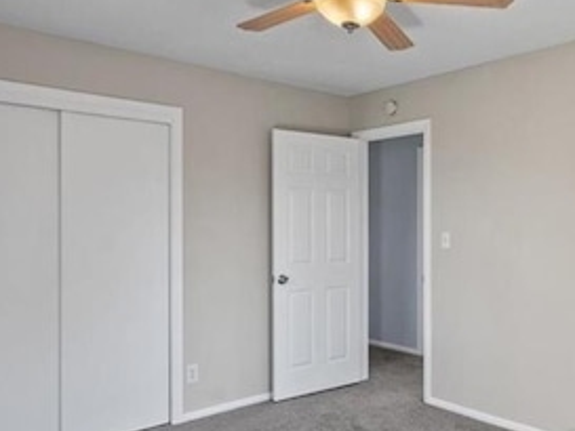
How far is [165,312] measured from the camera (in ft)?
13.6

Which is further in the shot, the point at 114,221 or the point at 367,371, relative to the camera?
the point at 367,371

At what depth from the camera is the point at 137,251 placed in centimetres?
406

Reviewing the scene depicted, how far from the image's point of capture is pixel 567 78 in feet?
10.6

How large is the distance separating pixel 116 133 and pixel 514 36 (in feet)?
8.03

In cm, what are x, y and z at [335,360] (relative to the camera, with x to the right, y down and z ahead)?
(40, 113, 470)

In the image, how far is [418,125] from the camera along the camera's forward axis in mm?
4274

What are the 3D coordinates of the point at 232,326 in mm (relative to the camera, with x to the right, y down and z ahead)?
(-334, 776, 4380)

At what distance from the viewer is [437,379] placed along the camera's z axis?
161 inches

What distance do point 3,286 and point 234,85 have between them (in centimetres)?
187

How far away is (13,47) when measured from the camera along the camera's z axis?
3675 mm

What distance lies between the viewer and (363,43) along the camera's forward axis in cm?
352

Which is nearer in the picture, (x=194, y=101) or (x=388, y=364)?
(x=194, y=101)

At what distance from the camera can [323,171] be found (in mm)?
4663

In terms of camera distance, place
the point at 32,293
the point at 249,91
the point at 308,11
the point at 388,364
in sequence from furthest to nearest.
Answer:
the point at 388,364
the point at 249,91
the point at 32,293
the point at 308,11

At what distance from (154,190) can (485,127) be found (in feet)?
7.06

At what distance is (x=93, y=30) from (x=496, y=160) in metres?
2.43

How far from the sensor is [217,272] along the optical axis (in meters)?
4.33

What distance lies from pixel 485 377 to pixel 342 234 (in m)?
1.60

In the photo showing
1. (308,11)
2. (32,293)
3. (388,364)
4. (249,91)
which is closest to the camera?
(308,11)

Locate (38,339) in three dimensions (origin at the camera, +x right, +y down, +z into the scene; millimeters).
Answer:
(-1315, 693, 3762)

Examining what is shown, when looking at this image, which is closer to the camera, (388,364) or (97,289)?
(97,289)

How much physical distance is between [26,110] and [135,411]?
73.9 inches
